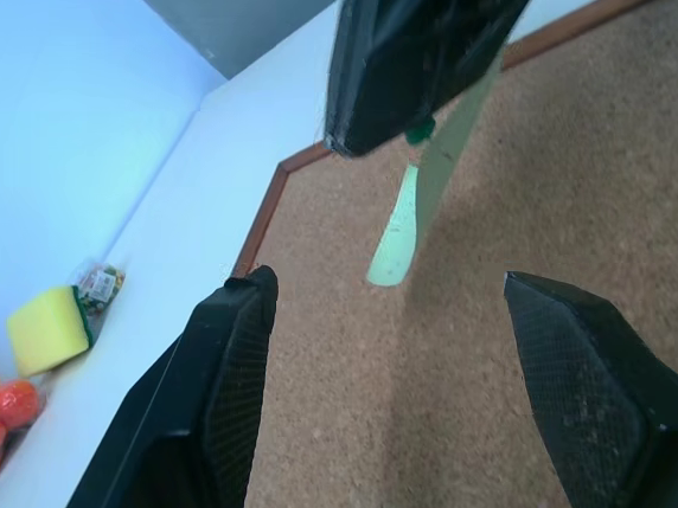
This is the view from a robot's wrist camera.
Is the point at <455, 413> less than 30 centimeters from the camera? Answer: Yes.
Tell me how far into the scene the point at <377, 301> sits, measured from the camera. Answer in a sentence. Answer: From the lens, the point at <377, 301> is about 19.4 centimeters away.
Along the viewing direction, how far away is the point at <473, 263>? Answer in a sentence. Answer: In this image, the depth of the point at <473, 263> is roughly 16.9 centimeters.
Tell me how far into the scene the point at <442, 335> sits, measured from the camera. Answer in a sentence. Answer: Measured from the camera, the point at <442, 335> is 16.1 centimeters away.
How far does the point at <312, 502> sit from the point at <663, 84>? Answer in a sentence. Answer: The distance of the point at <663, 84> from the point at <312, 502> is about 18.8 centimeters.
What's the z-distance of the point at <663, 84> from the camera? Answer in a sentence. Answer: The point at <663, 84> has a depth from the camera of 15.4 centimeters.
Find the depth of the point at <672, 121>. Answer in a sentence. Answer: The point at <672, 121> has a depth from the camera of 14.4 centimeters.
